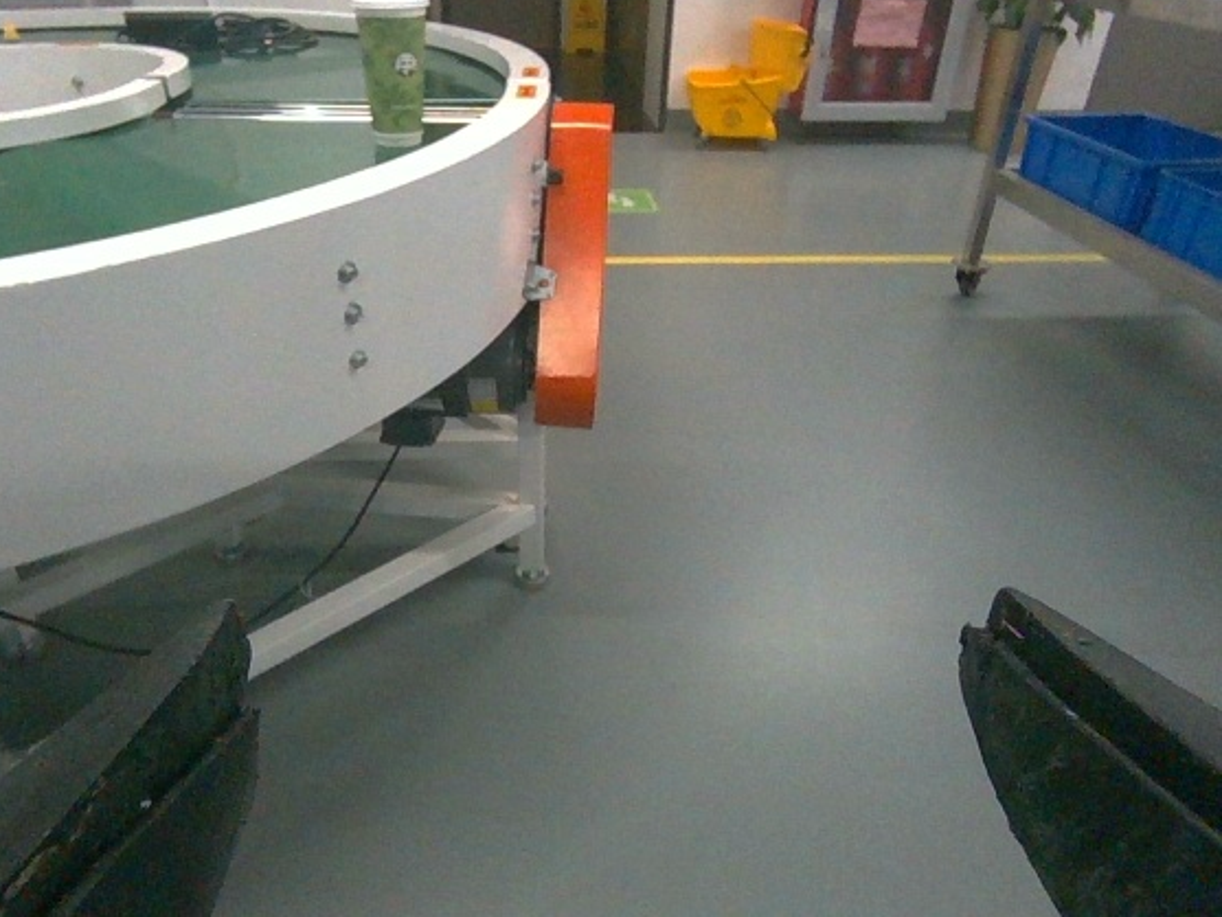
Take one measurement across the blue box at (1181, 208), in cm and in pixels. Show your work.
Physical span ≈ 18.1 cm
Edge pixels: (1181, 172), (1181, 257)
Span in pixels = 257 - 172 = 85 px
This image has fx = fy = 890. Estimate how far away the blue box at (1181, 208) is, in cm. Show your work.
Depth = focal length × physical span / span in pixels = 890 × 18.1 / 85 = 189.5 cm
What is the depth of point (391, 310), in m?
0.865
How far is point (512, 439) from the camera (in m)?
1.643
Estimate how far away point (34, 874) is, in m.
0.068
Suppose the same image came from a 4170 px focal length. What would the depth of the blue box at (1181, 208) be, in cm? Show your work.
Depth = focal length × physical span / span in pixels = 4170 × 18.1 / 85 = 888.0 cm
